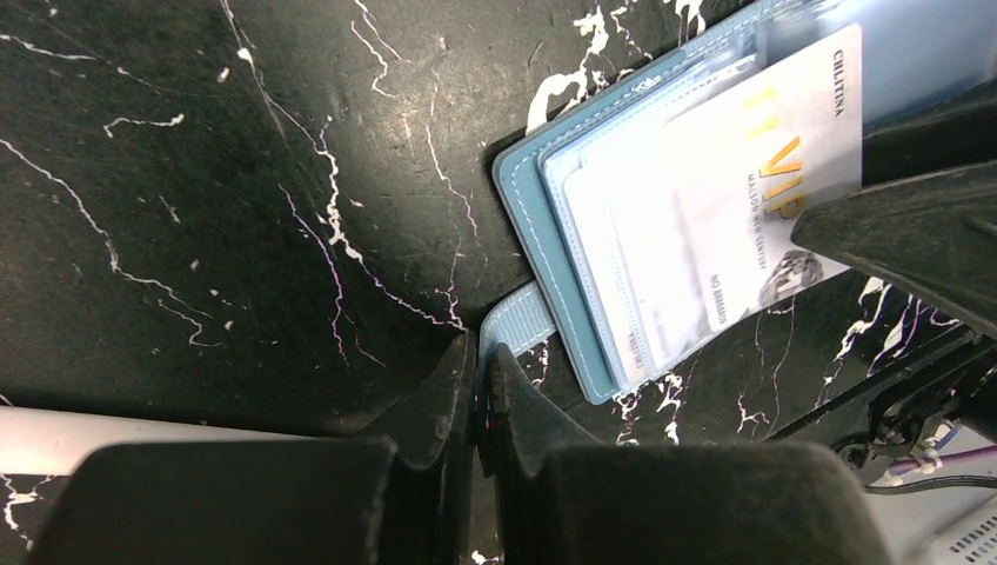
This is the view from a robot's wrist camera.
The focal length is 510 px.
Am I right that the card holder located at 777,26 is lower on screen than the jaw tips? No.
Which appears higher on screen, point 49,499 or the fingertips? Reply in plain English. The fingertips are higher in the camera image.
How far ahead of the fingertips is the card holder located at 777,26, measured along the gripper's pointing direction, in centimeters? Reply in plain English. About 5.4 cm along the axis.
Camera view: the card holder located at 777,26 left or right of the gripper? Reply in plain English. The answer is right.
